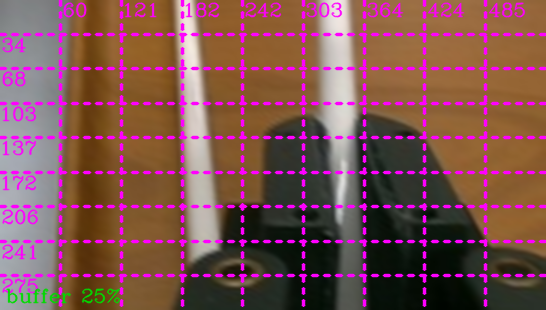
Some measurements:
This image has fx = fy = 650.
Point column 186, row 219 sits 0.13 meters from the camera.
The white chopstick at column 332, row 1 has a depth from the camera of 0.14 meters.
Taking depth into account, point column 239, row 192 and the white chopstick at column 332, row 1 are 0.05 meters apart.
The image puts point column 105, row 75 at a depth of 0.15 meters.
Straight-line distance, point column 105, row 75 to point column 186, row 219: 0.04 meters.
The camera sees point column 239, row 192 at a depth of 0.14 meters.
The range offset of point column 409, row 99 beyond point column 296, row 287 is 0.09 meters.
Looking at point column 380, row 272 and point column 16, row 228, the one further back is point column 16, row 228.
